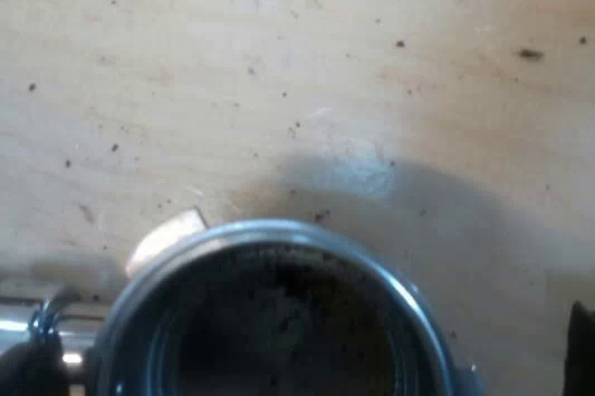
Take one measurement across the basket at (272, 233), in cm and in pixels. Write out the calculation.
Real size ~ 5.6 cm
Edge pixels: (88, 357), (452, 357)
Apparent size = 452 - 88 = 364 px
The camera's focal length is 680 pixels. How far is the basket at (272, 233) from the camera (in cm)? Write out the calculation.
Distance from the camera = focal length * real size / apparent size = 680 * 5.6 / 364 = 10.5 cm
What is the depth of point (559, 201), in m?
0.135
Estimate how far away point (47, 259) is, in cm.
15.3
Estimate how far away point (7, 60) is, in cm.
14.8
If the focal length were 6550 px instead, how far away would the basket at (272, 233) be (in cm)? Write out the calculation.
Distance from the camera = focal length * real size / apparent size = 6550 * 5.6 / 364 = 100.8 cm
